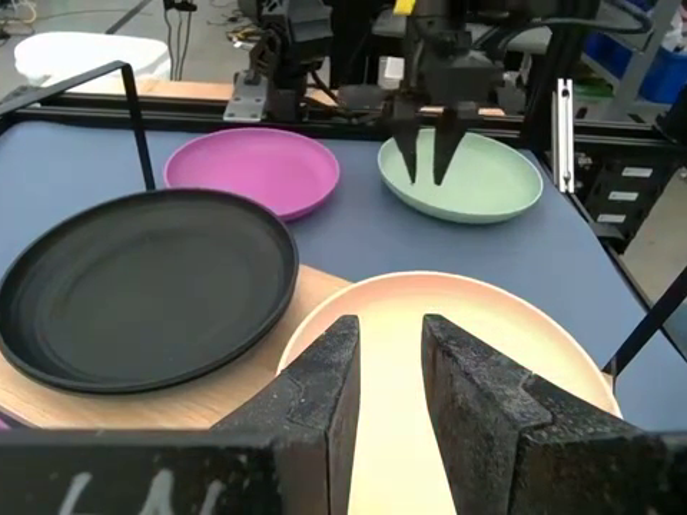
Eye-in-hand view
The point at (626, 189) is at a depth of 71.5 cm.
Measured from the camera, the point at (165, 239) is 37.5 cm away.
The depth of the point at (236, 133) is 59.1 cm.
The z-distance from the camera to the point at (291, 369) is 7.7 cm.
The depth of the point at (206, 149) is 56.9 cm.
